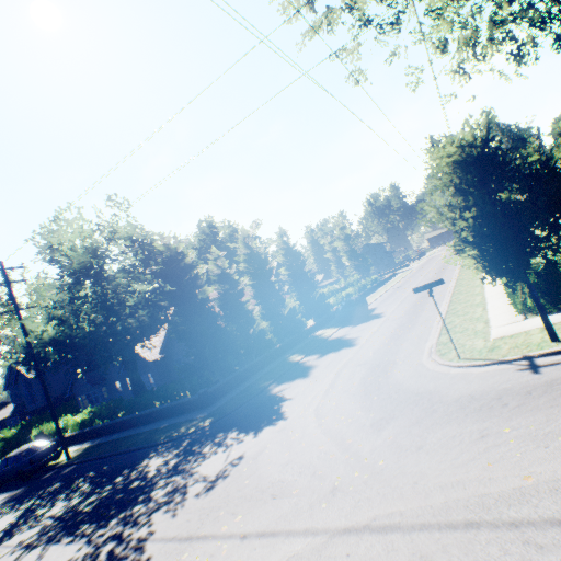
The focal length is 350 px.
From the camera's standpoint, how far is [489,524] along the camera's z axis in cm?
465

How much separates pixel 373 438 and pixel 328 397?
437cm

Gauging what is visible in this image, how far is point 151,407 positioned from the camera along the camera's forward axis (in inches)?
927

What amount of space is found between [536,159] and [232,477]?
6422 cm

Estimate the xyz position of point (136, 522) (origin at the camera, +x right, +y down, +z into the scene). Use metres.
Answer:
(-3.62, 6.14, 9.59)

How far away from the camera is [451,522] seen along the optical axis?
496 cm

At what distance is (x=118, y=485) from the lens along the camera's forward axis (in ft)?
43.0

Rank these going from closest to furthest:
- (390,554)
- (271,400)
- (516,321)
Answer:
(390,554) < (516,321) < (271,400)

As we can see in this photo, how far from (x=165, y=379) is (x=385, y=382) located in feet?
92.7

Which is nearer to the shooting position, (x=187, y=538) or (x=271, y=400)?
(x=187, y=538)

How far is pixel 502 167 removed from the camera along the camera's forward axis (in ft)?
29.1

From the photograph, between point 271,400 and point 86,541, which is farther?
point 271,400

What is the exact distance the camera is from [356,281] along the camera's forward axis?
49.8 meters

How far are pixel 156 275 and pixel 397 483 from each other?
65.7 feet

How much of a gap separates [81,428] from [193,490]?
67.1ft

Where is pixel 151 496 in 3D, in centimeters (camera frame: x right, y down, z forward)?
(-366, 623, 1078)

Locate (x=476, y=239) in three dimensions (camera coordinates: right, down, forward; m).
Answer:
(5.29, -1.11, 9.02)

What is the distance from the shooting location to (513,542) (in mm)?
4247

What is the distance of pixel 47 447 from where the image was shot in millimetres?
21624

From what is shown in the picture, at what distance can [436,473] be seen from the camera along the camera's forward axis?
6078mm

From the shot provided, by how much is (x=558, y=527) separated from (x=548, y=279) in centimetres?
898

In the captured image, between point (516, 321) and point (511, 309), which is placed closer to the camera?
point (516, 321)

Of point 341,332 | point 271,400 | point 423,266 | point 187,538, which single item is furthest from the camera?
point 423,266
